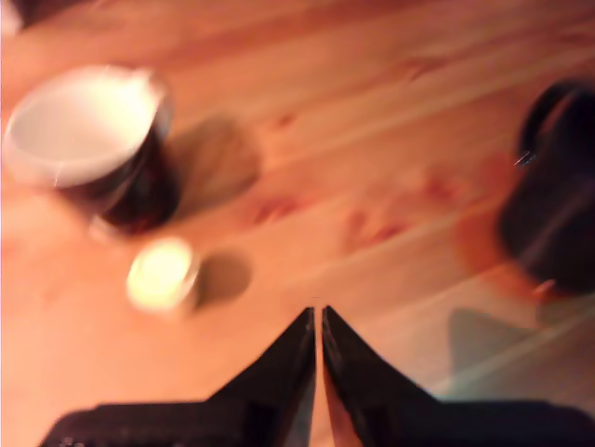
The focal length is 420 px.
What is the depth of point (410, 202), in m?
0.304
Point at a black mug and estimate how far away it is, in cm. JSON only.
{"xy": [546, 225], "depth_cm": 23.5}
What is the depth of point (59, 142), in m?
0.266
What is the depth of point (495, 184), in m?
0.312
